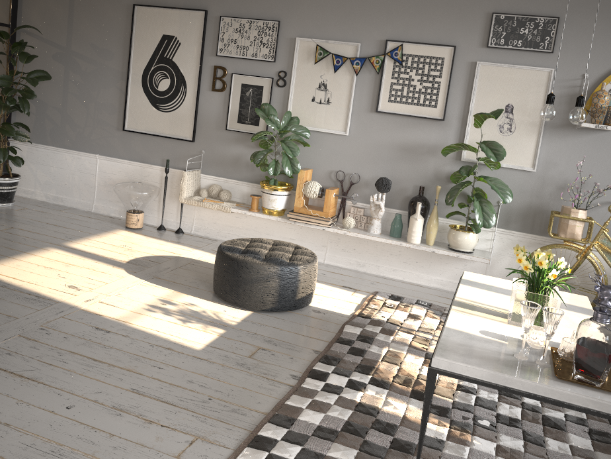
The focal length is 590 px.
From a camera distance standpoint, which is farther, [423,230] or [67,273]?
[423,230]

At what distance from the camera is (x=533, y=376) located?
2260mm

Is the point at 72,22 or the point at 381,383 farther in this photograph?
the point at 72,22

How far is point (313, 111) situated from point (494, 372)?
331 cm

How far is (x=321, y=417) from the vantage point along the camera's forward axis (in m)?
2.73

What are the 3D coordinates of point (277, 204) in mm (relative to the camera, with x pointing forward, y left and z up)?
(5075, 244, 220)

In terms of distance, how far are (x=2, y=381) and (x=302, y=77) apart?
3.39 meters

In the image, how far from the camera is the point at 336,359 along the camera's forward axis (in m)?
3.33

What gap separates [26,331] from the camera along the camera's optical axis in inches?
127

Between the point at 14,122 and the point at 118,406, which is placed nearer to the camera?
the point at 118,406

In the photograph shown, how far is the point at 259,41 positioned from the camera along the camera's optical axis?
5163 millimetres

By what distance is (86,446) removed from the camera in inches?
92.2

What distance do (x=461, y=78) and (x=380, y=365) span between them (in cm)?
253

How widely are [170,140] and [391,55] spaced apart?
229 centimetres

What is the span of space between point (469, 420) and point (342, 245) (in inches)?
99.9

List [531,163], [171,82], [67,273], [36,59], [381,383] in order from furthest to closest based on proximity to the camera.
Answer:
1. [36,59]
2. [171,82]
3. [531,163]
4. [67,273]
5. [381,383]

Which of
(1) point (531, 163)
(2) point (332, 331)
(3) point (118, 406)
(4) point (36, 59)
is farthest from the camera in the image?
(4) point (36, 59)

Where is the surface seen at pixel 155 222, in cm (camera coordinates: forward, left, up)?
(585, 150, 7)

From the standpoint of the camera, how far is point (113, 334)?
3332mm

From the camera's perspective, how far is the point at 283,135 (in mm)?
4912

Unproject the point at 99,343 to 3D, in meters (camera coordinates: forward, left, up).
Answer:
(3.21, 1.11, -0.61)

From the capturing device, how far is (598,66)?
4.31 m

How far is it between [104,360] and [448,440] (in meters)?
1.71
